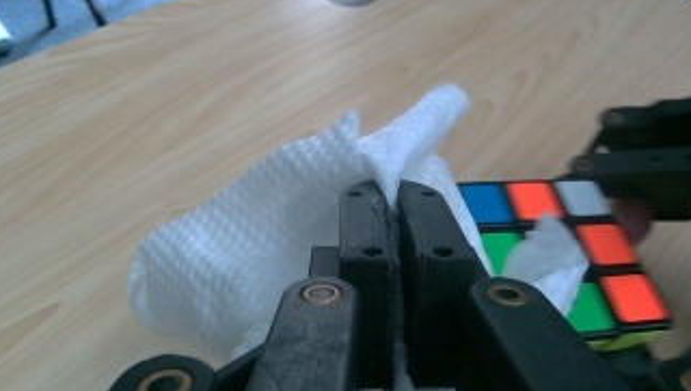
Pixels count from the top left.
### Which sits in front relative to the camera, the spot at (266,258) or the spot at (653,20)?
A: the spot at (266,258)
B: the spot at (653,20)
A

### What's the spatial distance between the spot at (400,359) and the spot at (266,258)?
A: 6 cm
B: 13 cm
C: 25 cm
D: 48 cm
A

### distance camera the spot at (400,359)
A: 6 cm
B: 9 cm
B

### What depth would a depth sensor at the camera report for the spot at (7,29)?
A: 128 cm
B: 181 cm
A

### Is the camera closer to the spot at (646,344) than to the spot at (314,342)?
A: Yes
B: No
B

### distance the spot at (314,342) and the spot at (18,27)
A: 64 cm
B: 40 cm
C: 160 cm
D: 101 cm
C

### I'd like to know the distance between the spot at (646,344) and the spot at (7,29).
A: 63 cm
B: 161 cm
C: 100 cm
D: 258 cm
B

